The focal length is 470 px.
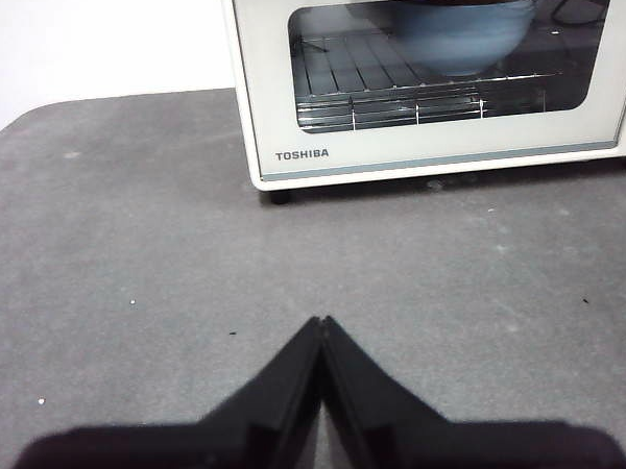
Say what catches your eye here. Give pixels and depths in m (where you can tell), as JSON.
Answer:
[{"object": "wire rack", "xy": [417, 90]}, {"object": "glossy mid-blue round bowl", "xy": [461, 32], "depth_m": 0.332}]

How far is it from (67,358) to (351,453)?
0.255 metres

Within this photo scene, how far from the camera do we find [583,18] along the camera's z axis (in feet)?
1.064

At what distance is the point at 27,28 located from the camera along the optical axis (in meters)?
0.658

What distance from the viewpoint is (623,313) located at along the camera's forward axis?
279 millimetres

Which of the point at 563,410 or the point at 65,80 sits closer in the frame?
the point at 563,410

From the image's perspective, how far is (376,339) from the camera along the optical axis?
0.278m

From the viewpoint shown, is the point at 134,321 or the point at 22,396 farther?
the point at 134,321

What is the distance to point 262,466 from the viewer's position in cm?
6.3

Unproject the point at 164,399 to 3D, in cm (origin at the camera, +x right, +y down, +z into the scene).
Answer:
(-7.9, 8.8, 25.4)

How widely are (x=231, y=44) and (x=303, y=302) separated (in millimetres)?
179

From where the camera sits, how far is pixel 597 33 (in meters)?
0.330

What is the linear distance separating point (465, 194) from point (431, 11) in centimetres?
15.2

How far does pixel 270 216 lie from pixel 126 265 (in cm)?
11.8

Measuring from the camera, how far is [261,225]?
0.389 m

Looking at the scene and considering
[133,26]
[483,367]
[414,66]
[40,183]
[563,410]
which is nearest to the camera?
[563,410]

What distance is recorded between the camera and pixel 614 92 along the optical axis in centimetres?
35.6

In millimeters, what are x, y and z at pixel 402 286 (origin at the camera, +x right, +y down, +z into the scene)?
(59, 34, 314)
